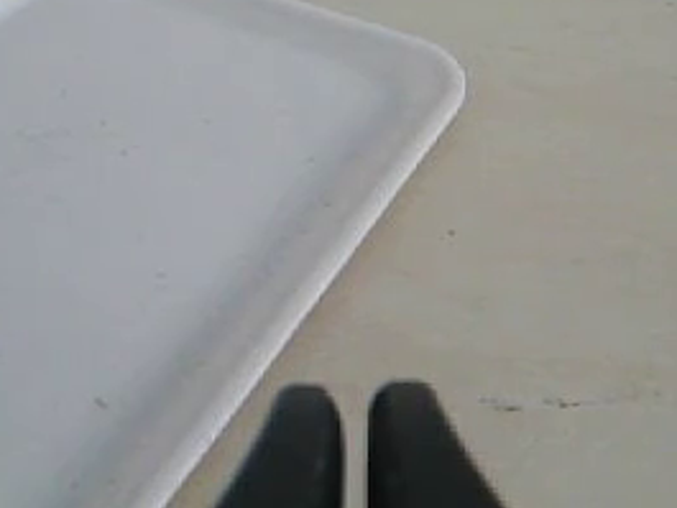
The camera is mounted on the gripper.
1. Given pixel (200, 458) and pixel (433, 223), return the one farther from the camera.
a) pixel (433, 223)
b) pixel (200, 458)
a
2. Pixel (187, 435) vs pixel (384, 39): is the first one nearer the camera?
a) Yes
b) No
a
3. Depth-wise, which is further back, pixel (42, 379) or pixel (376, 486)?
a) pixel (376, 486)
b) pixel (42, 379)
b
4. Is pixel (374, 269) nearer than 600 mm to the camera or not?
a) Yes
b) No
a
5. How far apart, point to point, are pixel (187, 435) and pixel (384, 39)?
a) 109 mm
b) 383 mm
c) 204 mm
c
6. Can you estimate how far pixel (200, 458) is from pixel (376, 486)?
a) 232 mm
b) 379 mm
a
